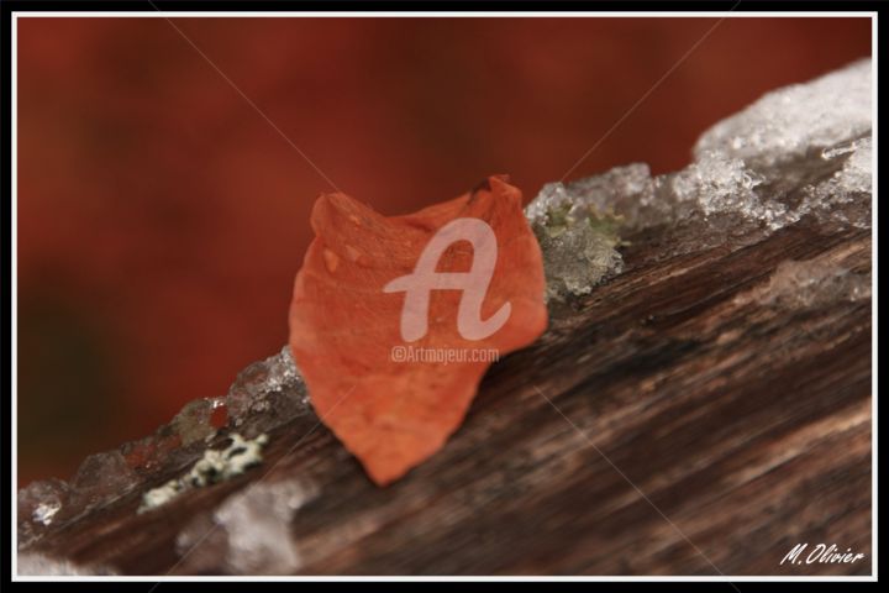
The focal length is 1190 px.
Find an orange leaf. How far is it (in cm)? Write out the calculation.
Location: (372, 323)
Edge pixels: (340, 439), (493, 177)
Apparent size = sqrt((493 - 340)**2 + (439 - 177)**2) = 303 px
Actual size ~ 5.0 cm
Distance = focal length * actual size / apparent size = 1190 * 5.0 / 303 = 19.6 cm
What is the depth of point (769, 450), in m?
0.19
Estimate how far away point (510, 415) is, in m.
0.20
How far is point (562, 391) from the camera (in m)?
0.20
